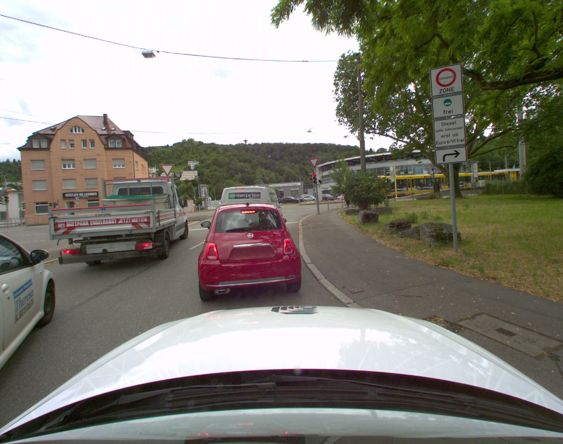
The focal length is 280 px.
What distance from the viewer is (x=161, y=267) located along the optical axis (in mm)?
6761

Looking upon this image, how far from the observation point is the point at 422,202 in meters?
21.5

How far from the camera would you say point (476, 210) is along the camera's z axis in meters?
12.8

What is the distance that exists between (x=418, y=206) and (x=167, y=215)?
15.8 meters

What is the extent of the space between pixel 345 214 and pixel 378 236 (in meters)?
7.57

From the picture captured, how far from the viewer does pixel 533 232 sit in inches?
264

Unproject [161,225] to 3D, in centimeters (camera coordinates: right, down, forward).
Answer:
(-294, 7, 695)

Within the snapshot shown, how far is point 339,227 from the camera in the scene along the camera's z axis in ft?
36.7

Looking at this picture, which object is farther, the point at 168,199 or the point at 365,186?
the point at 365,186

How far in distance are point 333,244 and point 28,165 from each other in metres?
55.0

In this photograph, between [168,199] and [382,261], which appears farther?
[168,199]

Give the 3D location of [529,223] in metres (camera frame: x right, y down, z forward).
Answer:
(7.36, 0.06, 7.97)

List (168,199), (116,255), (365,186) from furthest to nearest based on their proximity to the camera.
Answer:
(365,186) > (168,199) > (116,255)

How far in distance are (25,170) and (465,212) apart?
5785 cm

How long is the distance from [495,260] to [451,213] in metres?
8.02

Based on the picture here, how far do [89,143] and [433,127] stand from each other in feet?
178

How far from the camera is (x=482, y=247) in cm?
590

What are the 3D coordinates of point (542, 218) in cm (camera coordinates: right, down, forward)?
(879, -13, 901)

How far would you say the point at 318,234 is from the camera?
10202mm

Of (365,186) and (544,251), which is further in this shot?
(365,186)

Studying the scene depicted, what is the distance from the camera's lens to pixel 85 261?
21.4 ft

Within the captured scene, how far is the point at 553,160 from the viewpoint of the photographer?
62.4 feet

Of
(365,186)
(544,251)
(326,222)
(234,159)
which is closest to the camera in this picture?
(544,251)
